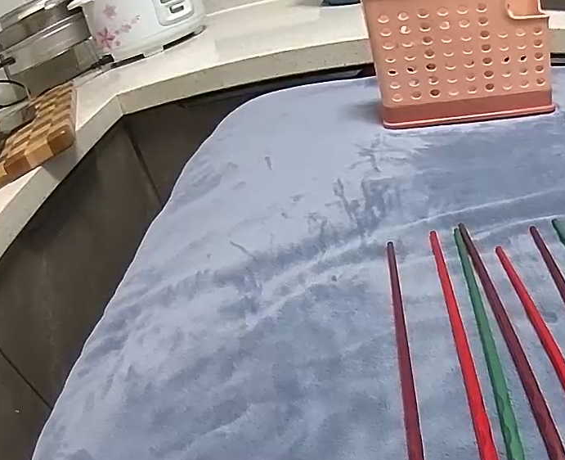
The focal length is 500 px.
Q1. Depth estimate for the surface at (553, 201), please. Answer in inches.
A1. It's about 13.2 inches away.

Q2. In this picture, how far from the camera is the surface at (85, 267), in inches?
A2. It's 26.7 inches away.

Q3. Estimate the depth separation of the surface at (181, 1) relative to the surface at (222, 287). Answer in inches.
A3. It's 22.6 inches deeper.

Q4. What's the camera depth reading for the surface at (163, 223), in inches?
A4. I'd estimate 19.1 inches.

